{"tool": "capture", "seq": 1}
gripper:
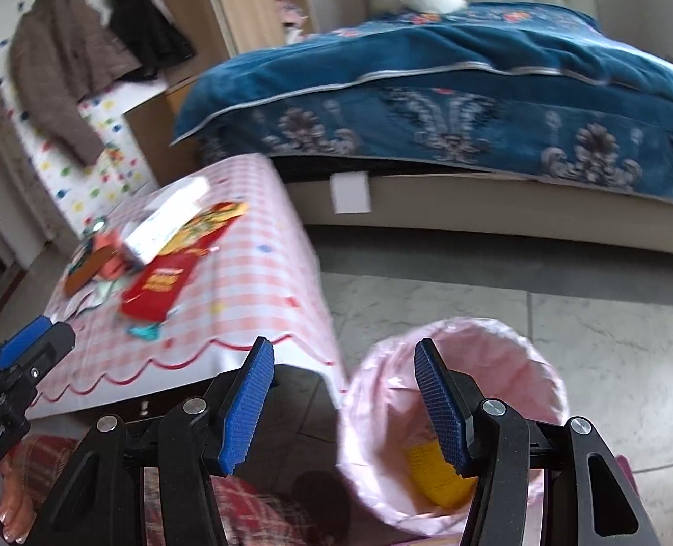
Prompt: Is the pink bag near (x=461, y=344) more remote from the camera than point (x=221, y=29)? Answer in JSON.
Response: {"estimate": false}

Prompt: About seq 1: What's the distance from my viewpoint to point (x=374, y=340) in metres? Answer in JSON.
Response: {"estimate_m": 0.703}

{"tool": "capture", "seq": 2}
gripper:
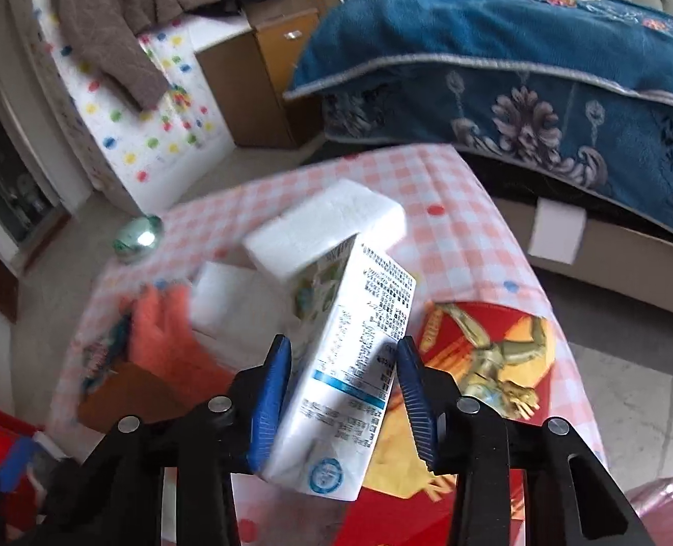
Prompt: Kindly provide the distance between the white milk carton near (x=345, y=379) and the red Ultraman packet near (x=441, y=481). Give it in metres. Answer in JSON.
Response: {"estimate_m": 0.069}

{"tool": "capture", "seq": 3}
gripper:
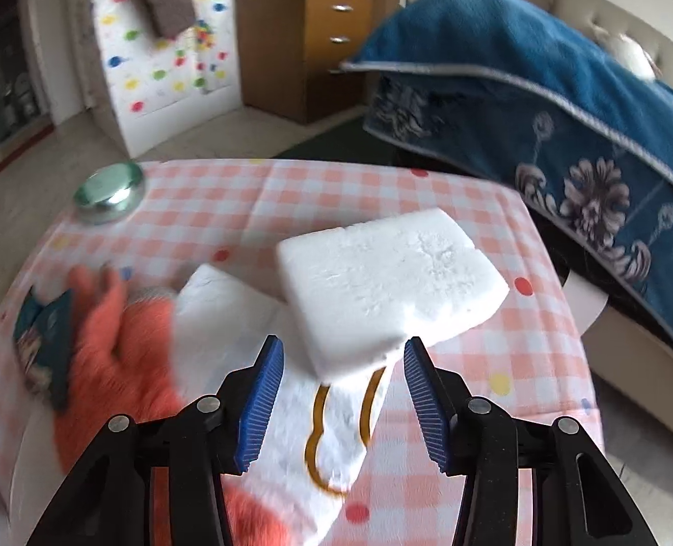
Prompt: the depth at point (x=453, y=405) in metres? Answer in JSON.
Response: {"estimate_m": 0.078}

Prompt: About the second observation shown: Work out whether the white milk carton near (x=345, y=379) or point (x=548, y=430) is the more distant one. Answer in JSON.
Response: {"estimate": "white milk carton near (x=345, y=379)"}

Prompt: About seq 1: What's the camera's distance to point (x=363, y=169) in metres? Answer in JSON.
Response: {"estimate_m": 0.653}

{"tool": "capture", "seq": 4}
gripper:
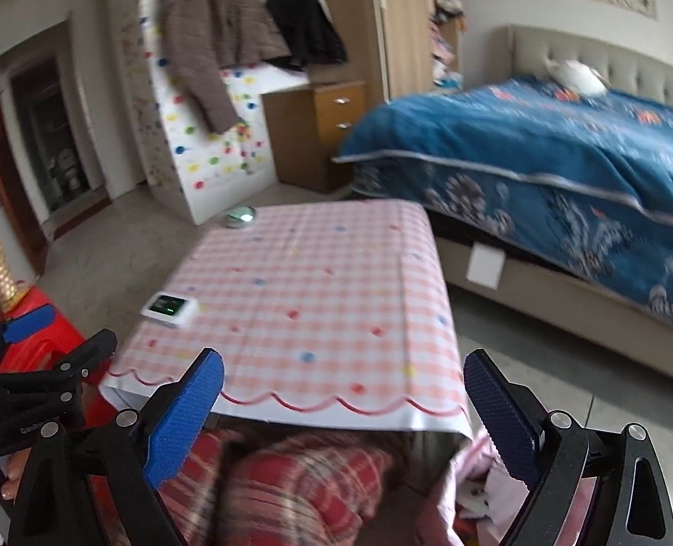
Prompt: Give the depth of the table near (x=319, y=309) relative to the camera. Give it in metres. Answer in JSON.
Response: {"estimate_m": 0.419}

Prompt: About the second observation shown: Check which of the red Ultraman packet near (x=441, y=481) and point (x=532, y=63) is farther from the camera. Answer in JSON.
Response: {"estimate": "point (x=532, y=63)"}

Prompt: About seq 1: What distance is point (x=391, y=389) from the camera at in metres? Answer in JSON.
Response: {"estimate_m": 0.406}

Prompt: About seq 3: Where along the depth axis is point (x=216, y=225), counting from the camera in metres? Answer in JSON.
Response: {"estimate_m": 0.201}

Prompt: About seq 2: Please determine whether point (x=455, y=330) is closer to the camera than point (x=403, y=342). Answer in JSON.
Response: {"estimate": false}

